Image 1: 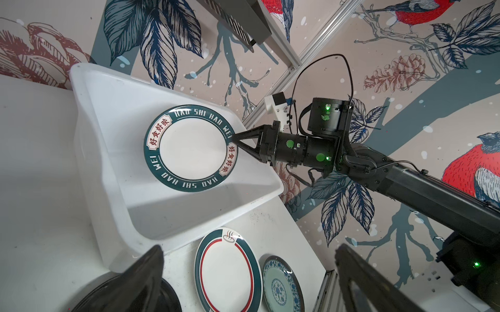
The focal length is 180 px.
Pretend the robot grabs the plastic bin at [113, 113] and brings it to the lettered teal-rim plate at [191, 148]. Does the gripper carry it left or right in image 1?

right

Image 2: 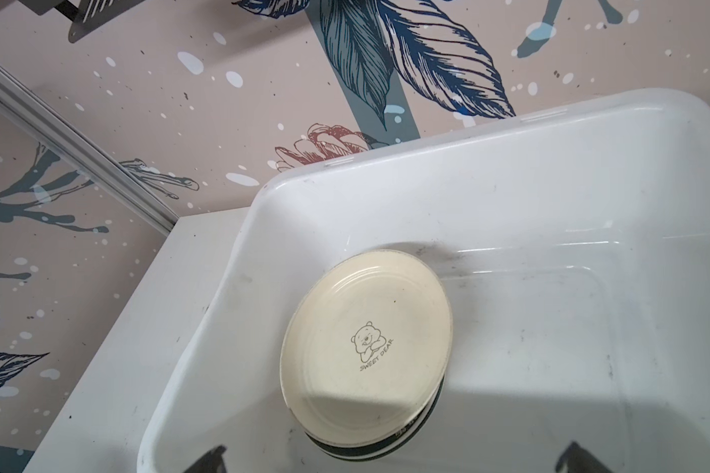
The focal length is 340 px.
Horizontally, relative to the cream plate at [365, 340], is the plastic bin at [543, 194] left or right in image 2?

right

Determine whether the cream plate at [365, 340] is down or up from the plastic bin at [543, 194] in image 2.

down

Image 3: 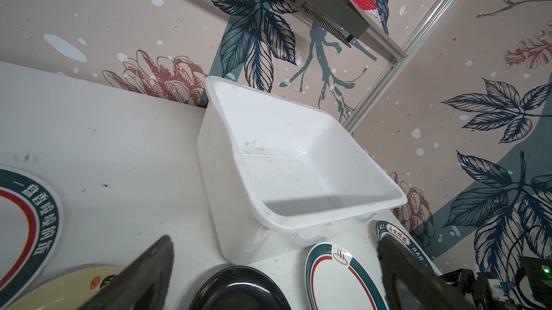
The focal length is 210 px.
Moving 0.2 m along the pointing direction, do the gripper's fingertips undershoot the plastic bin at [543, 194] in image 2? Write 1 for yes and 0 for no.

1

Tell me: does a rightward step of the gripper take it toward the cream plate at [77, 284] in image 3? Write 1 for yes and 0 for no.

0

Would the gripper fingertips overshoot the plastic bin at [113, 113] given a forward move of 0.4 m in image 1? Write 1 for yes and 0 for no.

1

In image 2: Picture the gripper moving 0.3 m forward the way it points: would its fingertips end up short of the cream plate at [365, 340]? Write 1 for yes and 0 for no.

0

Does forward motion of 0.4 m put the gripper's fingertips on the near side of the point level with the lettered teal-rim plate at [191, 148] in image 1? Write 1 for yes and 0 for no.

0

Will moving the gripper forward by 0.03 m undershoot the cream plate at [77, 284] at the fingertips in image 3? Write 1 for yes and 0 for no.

1

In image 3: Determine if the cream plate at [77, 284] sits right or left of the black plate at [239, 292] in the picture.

left

